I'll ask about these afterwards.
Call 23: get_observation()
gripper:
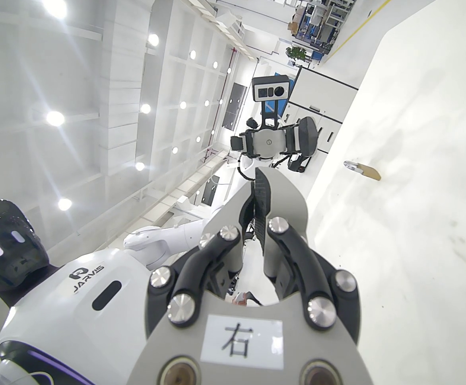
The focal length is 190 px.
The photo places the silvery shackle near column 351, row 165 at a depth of 0.34 m.
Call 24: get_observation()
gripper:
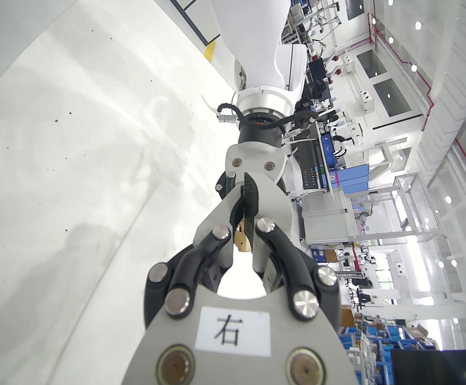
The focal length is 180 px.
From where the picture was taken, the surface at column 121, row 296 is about 0.21 m away.
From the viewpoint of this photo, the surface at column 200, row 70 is 0.47 m away.
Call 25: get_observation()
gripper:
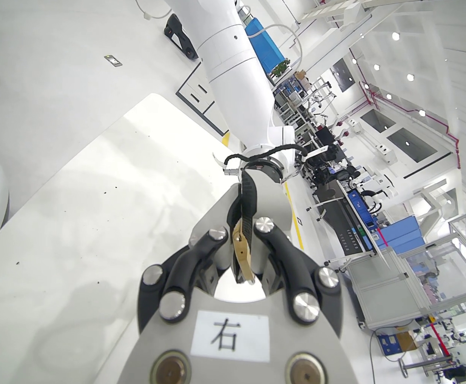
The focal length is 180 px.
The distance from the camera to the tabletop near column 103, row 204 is 0.27 m.
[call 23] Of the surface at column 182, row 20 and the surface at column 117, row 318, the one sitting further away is the surface at column 182, row 20.
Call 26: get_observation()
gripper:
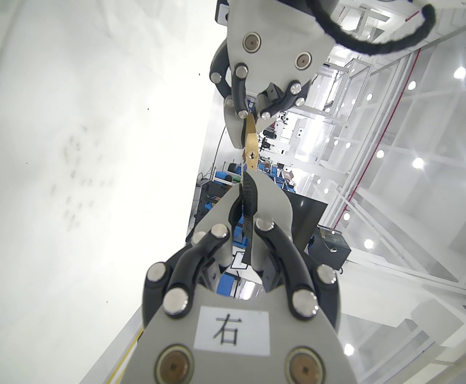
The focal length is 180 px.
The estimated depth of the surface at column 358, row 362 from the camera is 5.04 m.
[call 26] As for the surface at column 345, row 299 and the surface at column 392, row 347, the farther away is the surface at column 392, row 347.
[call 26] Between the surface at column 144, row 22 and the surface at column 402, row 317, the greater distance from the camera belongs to the surface at column 402, row 317.
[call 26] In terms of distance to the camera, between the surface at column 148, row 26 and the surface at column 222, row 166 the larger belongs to the surface at column 222, row 166.
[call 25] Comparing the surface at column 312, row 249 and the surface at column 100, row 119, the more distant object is the surface at column 312, row 249.
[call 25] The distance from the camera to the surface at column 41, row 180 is 0.81 m.
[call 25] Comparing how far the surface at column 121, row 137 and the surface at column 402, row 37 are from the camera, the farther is the surface at column 402, row 37.
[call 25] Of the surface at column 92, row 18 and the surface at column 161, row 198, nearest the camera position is the surface at column 161, row 198.
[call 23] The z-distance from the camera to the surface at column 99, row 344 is 0.34 m.
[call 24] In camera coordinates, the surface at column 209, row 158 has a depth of 0.40 m.
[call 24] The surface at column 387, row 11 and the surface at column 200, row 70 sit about 6.93 m from each other.
